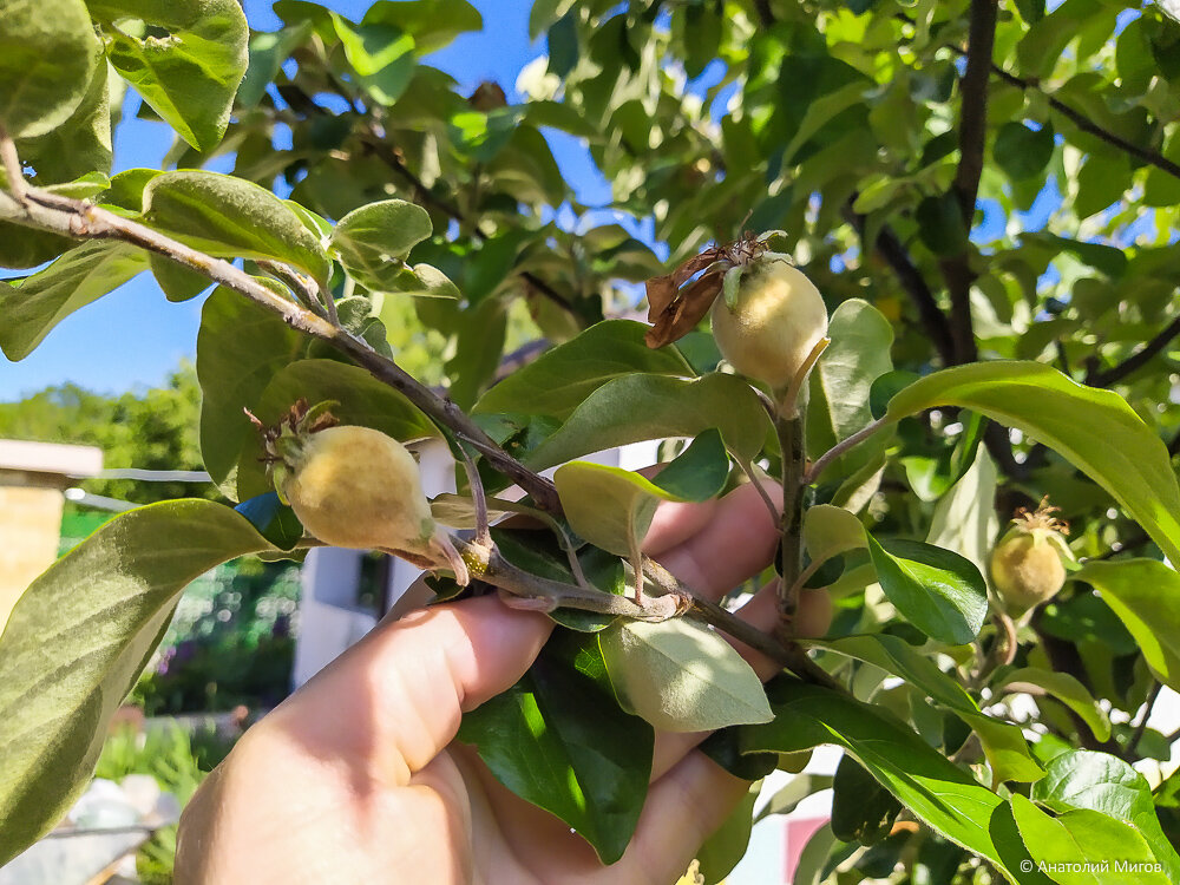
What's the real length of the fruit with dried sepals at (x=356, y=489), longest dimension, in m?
about 0.047 meters
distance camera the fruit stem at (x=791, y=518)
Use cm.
about 24.9 centimeters
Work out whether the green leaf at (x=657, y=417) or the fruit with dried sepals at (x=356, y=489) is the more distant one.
the green leaf
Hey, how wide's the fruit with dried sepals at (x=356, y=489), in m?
about 0.022 meters
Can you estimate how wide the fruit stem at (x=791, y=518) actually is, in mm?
about 4 millimeters
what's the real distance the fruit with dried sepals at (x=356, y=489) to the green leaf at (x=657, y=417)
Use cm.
about 7.0 centimeters
